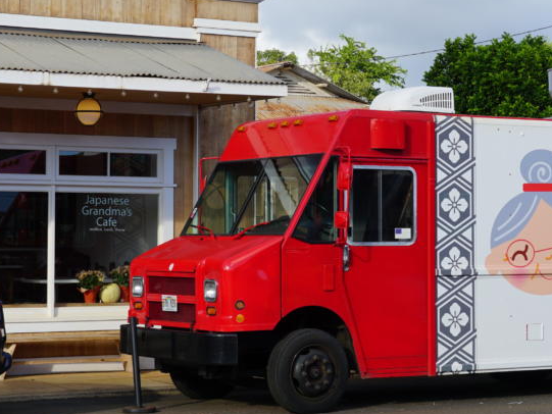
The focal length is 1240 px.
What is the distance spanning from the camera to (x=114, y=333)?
53.8ft

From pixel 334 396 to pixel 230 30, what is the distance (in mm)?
7065

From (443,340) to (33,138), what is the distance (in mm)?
6305

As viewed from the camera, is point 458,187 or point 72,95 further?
point 72,95

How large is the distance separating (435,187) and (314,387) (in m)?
2.35

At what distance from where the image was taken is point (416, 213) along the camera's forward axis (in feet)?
40.8

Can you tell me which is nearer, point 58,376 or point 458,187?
point 458,187

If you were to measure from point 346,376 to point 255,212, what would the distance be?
1.87 metres

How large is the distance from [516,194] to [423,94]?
56.5 inches

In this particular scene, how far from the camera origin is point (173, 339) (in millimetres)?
12121

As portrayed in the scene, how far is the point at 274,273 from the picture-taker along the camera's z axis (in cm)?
1168

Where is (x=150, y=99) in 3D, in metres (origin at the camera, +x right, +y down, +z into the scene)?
(-1.63, -1.40, 16.31)

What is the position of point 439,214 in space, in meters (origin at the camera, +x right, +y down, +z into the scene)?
(1.65, 0.08, 12.49)

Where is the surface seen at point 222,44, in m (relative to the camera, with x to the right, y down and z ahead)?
(-0.74, -2.28, 17.43)

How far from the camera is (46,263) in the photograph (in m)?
16.2

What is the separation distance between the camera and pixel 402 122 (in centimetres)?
1234

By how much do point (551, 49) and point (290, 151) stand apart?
822cm

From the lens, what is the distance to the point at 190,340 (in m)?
11.9

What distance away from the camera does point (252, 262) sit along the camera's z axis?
457 inches

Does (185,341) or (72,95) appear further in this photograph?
(72,95)

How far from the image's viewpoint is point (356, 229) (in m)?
12.2
